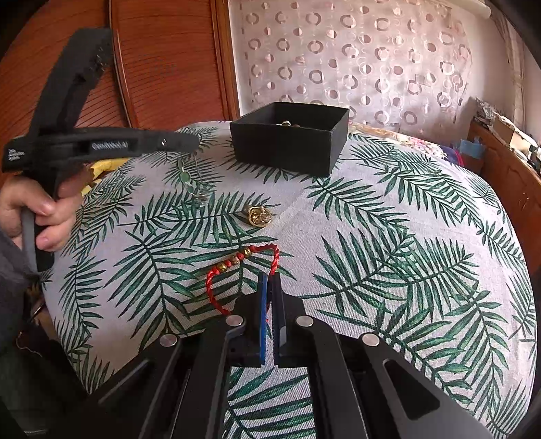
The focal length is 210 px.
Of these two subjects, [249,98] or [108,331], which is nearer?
[108,331]

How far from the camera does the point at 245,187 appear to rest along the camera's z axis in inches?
9.04

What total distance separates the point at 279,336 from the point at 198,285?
0.299ft

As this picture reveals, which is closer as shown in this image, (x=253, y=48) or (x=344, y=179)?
(x=344, y=179)

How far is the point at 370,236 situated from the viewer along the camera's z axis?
0.164 metres

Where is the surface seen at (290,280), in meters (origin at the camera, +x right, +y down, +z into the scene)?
(0.014, 0.042, 0.142)

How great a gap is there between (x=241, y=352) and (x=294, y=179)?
196mm

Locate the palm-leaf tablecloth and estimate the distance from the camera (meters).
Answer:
[389, 235], 0.162 meters

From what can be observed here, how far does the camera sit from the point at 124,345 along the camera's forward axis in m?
0.104

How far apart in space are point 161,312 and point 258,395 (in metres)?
0.088

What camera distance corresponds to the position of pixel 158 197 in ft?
0.768

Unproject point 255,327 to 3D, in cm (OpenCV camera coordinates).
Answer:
(-0.6, 4.3, 7.6)

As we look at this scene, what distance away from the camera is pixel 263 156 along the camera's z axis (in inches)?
9.94

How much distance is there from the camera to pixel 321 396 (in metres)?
0.041

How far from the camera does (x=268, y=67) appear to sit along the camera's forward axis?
176.8 centimetres

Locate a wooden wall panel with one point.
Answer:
(160, 57)

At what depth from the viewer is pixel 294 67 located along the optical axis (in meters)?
1.677

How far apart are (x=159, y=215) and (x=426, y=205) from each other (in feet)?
0.969
